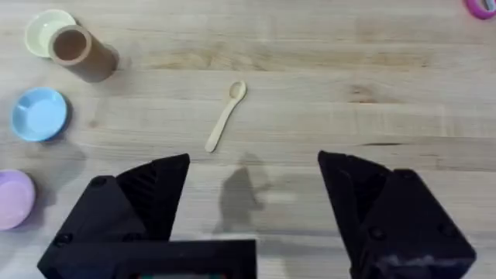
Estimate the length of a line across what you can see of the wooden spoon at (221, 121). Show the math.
True size ≈ 11.2 cm
Endpoints: (207, 151), (242, 80)
Size in pixels = sqrt((242 - 207)^2 + (151 - 80)^2) = 79 px
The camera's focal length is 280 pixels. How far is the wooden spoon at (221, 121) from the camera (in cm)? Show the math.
Depth = focal length * true size / size in pixels = 280 * 11.2 / 79 = 39.7 cm
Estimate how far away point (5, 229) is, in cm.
37.8
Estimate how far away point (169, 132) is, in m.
0.40
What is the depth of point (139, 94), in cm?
41.0
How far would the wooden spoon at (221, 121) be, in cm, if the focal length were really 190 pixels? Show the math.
Depth = focal length * true size / size in pixels = 190 * 11.2 / 79 = 26.9 cm
